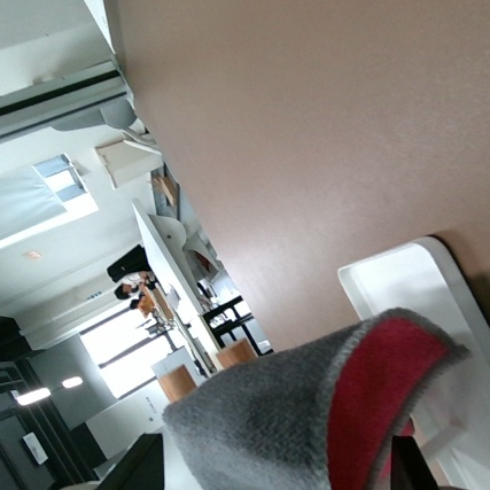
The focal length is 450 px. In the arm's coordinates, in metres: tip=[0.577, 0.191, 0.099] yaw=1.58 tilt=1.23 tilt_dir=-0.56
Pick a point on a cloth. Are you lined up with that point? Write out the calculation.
Cloth: pixel (267, 436)
Where the gripper would land, going straight down: (277, 448)
Offset right in the picture ≈ 0.000 m
Offset up in the picture ≈ 0.025 m
Picture right, in the arm's axes = (cos(yaw), sin(yaw)) = (cos(1.58), sin(1.58)) = (-0.009, 1.000)
Picture up, in the arm's axes = (-sin(yaw), cos(yaw)) = (-1.000, -0.009)
Move = offset right * picture right + offset up * picture up = 0.000 * (-0.009, 1.000) + 0.025 * (-1.000, -0.009) = (-0.025, 0.000) m
New position = tip + move = (0.577, 0.191) + (-0.025, 0.000) = (0.552, 0.191) m
Distance to move = sqrt((-0.025)^2 + 0.000^2) = 0.025 m
Lined up (within 0.02 m)? 0.025 >= 0.02, so no
